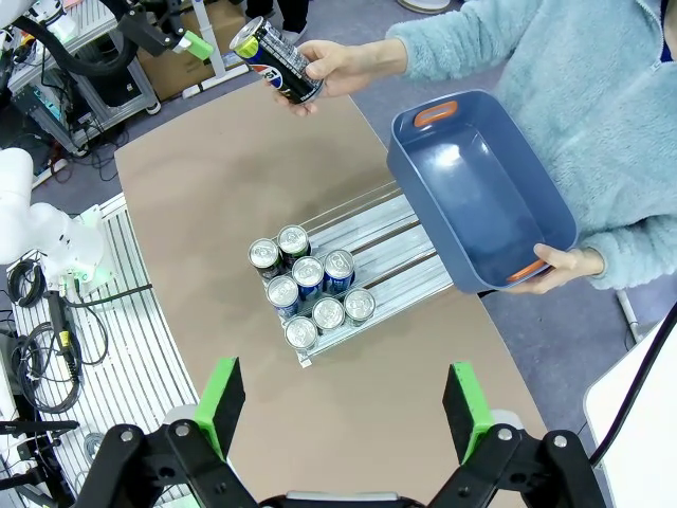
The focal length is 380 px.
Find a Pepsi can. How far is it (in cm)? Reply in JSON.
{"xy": [307, 272], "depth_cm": 61.1}
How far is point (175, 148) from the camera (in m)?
0.83
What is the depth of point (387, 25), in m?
2.06
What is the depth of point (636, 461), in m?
0.66
